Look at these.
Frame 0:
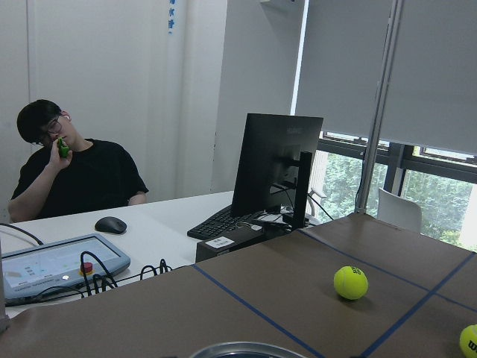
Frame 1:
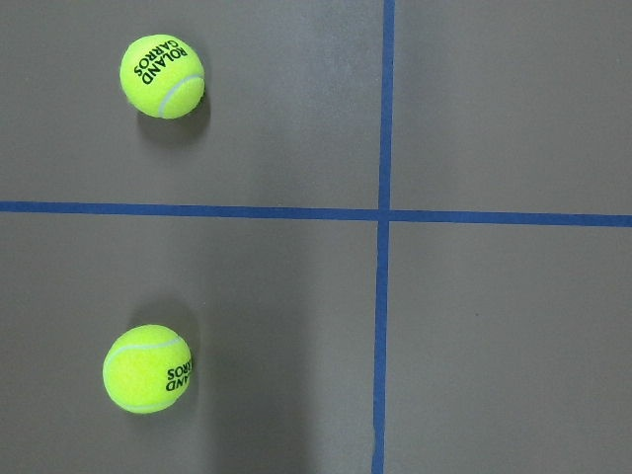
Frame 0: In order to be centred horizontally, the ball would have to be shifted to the left.
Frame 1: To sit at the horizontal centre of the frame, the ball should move right.
